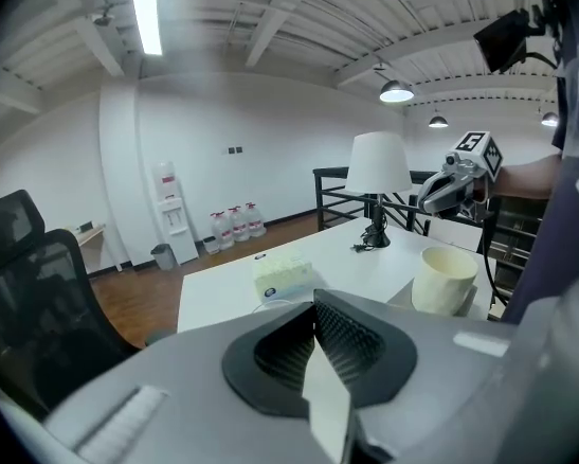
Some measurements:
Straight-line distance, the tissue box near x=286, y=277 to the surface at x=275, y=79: 307 cm.
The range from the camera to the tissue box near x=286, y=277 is 35 cm.
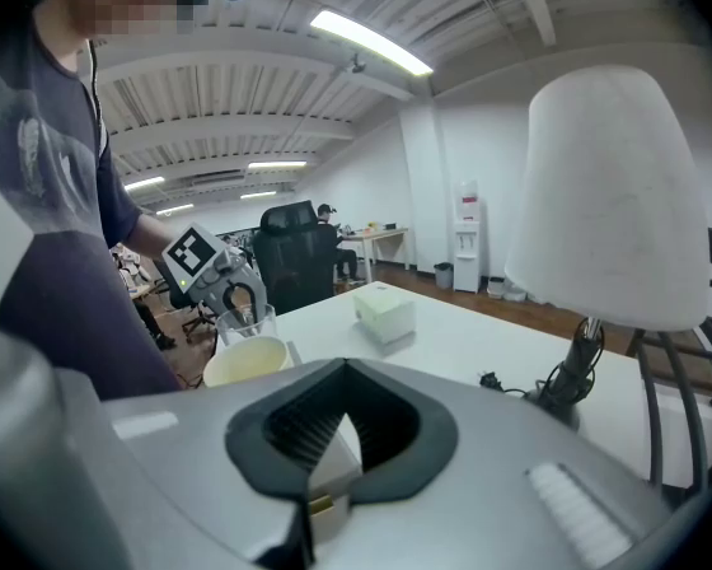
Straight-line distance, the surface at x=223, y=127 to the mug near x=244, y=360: 347 cm.
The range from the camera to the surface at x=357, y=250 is 388 cm.
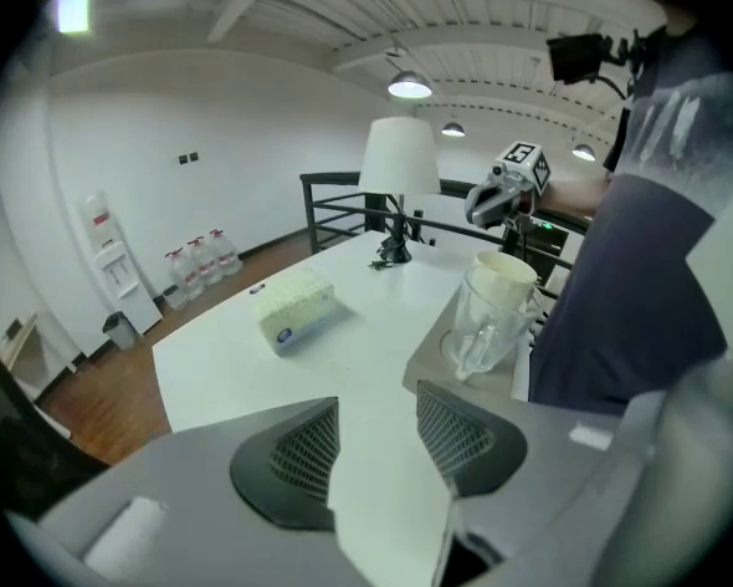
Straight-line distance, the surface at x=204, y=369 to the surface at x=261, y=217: 250 cm.
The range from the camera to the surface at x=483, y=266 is 21 cm.
